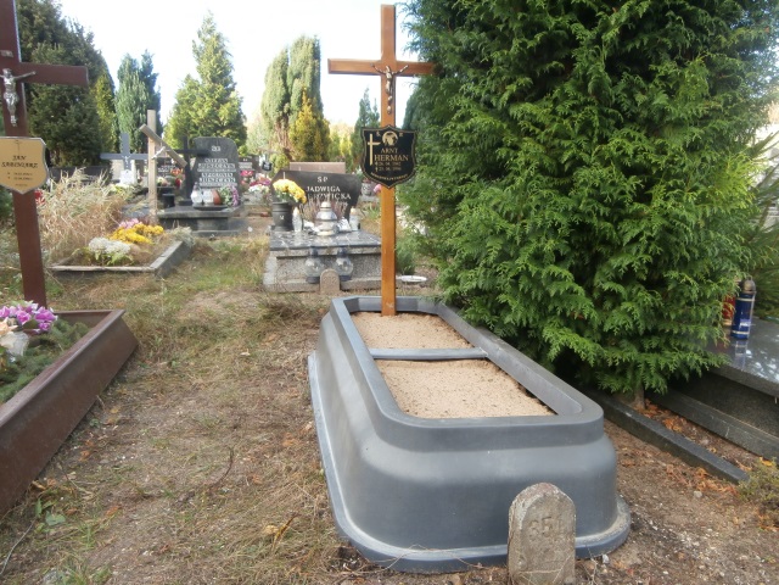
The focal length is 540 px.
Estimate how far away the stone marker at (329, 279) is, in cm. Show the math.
Opposite edges: (330, 268), (330, 294)
Physical size across the line of sight ≈ 25.9 cm
Size in pixels = 294 − 268 = 26 px
Distance = focal length × physical size ÷ size in pixels = 540 × 25.9 ÷ 26 = 537.9 cm
